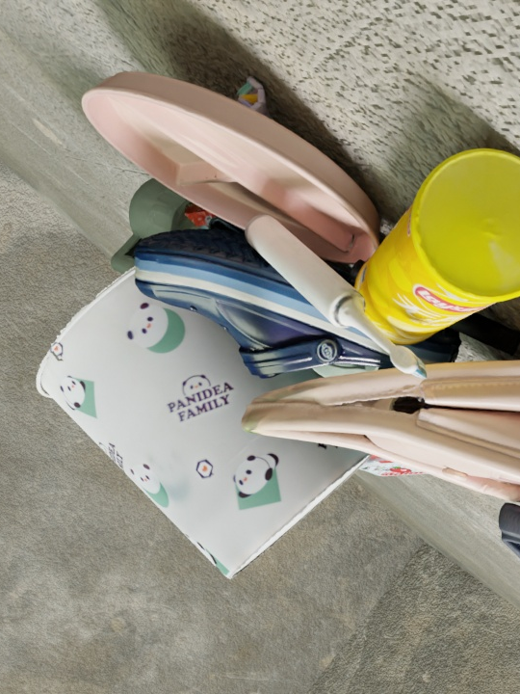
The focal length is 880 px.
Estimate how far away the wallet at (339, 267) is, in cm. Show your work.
Edges: (206, 224), (357, 272)
True size across the line of sight ≈ 14.3 cm
Size in pixels = √((357 - 206)² + (272 - 224)²) = 158 px
Depth = focal length · true size / size in pixels = 880 · 14.3 / 158 = 79.6 cm
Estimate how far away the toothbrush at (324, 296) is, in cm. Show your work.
Edges: (252, 219), (420, 378)
True size across the line of sight ≈ 14.7 cm
Size in pixels = √((420 - 252)² + (378 - 219)²) = 231 px
Depth = focal length · true size / size in pixels = 880 · 14.7 / 231 = 56.0 cm
